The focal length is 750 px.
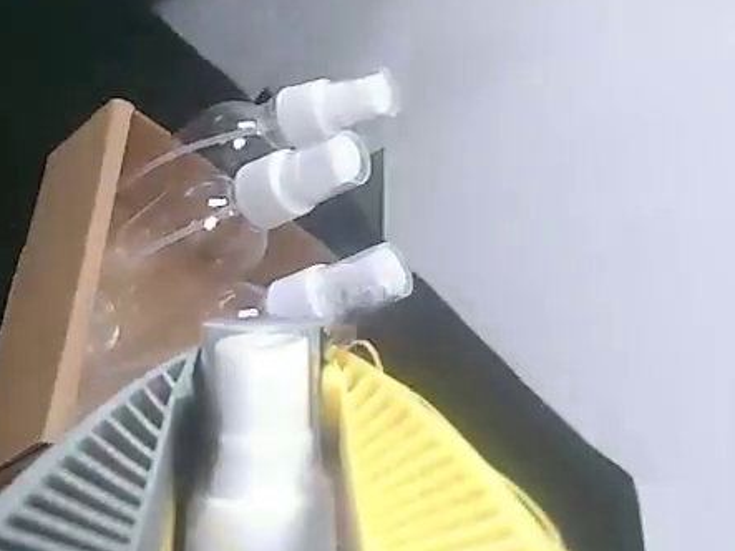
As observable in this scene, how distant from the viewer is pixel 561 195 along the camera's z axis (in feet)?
3.58

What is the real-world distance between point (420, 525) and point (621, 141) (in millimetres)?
1033

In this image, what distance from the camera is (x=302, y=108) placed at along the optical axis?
10.94 inches

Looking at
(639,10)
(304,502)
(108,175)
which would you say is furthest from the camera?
(639,10)

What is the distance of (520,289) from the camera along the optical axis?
42.84 inches

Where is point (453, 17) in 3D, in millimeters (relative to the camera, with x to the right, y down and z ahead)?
(149, -449, 1319)

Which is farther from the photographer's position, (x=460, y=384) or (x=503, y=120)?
(x=503, y=120)

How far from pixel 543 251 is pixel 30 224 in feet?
2.86

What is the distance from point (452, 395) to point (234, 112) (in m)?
0.32

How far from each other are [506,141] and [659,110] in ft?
0.76

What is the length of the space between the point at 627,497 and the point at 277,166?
0.66 meters

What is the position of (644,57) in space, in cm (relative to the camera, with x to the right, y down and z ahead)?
(37.4, -29.6, 105.1)

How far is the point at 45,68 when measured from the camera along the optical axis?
353mm

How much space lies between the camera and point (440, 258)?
1.20 m

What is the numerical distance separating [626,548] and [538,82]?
0.71 meters

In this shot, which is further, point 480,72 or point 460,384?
point 480,72

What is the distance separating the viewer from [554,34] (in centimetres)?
116.4

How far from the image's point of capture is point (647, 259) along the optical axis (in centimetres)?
98.1

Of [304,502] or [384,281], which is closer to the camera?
[304,502]

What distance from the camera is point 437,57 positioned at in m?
1.32

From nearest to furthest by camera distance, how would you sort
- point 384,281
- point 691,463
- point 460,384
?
point 384,281 < point 460,384 < point 691,463

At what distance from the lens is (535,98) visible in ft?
3.82

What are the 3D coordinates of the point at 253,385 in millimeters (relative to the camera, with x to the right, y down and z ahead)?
(-18, 17, 116)
